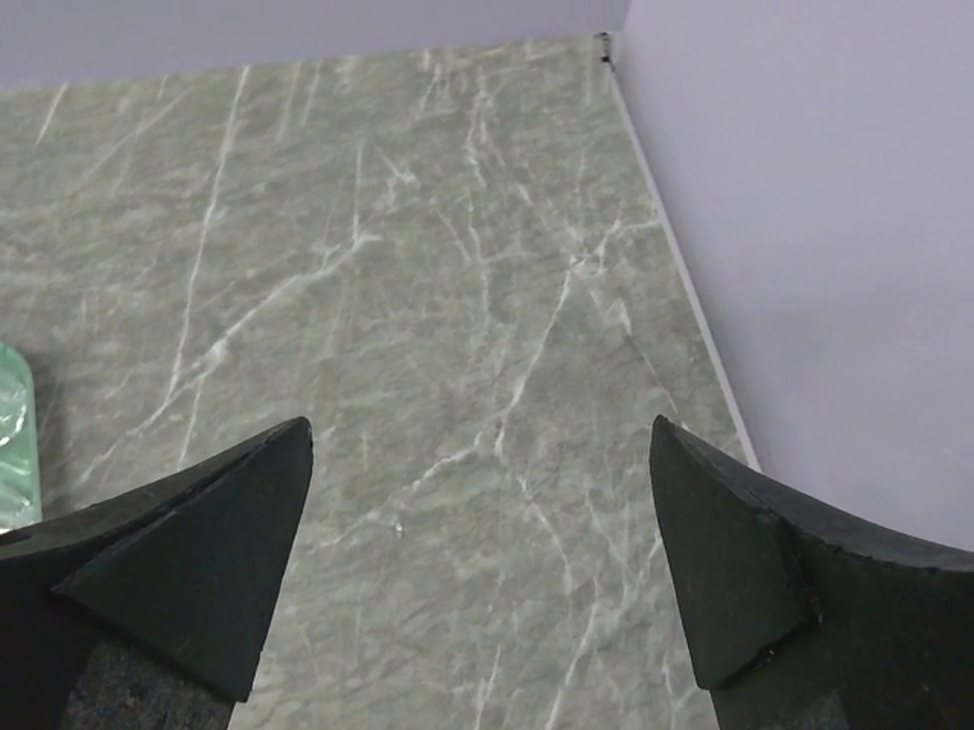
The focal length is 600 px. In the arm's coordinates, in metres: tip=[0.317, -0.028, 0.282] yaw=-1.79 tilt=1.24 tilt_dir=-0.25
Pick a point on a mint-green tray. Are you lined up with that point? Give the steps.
Mint-green tray: at (25, 495)
Going straight down, the gripper lands at: (465, 534)
Error right in the image: about -0.287 m
Error up in the image: about 0.020 m
Image right, in the arm's axes = (cos(yaw), sin(yaw)) = (cos(-1.79), sin(-1.79)) = (-0.217, -0.976)
Image up, in the arm's axes = (-sin(yaw), cos(yaw)) = (0.976, -0.217)
Move = error right * image right + error up * image up = -0.287 * (-0.217, -0.976) + 0.020 * (0.976, -0.217) = (0.082, 0.276) m
New position = tip + move = (0.317, -0.028) + (0.082, 0.276) = (0.399, 0.248) m
Length of the move = sqrt(0.082^2 + 0.276^2) = 0.288 m
Lined up (within 0.02 m)? 0.288 >= 0.02, so no
